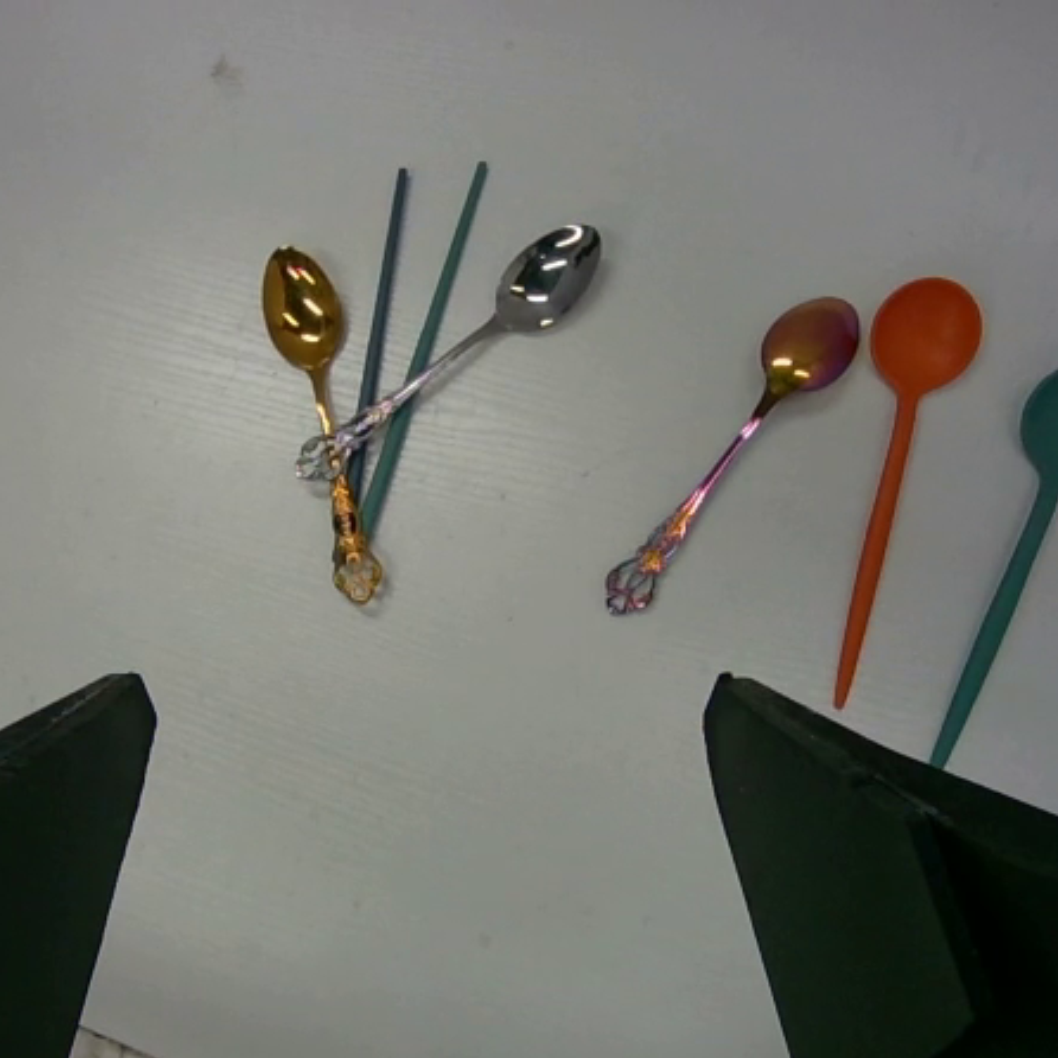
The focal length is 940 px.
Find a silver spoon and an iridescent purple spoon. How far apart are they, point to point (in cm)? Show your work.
Silver spoon: at (549, 278), depth: about 39.3 cm
Iridescent purple spoon: at (812, 342), depth: about 37.4 cm
Difference across the image: about 10.8 cm
Depth difference = 39.3 - 37.4 = 1.9 cm
Total distance = sqrt(difference across the image^2 + depth difference^2) = sqrt(10.8^2 + 1.9^2) = 11.0 cm
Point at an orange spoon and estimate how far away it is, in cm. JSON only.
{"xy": [928, 326], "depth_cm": 36.9}
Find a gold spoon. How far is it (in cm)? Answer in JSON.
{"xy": [300, 302], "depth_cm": 41.0}
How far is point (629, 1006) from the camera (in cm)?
35.8
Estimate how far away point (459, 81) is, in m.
0.436
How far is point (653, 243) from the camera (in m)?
0.407
